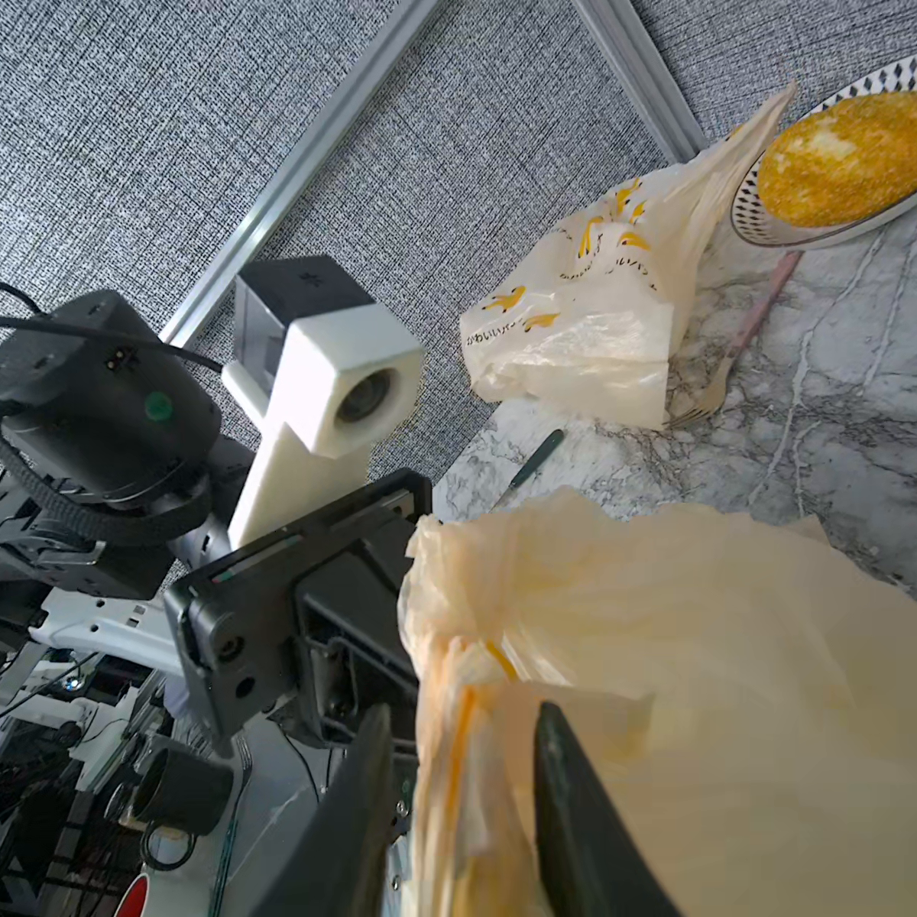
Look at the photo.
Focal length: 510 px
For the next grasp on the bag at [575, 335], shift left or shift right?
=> right
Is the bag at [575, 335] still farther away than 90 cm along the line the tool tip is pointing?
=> no
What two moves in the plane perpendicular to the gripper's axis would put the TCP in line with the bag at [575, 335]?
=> right 10.5 cm and down 4.4 cm
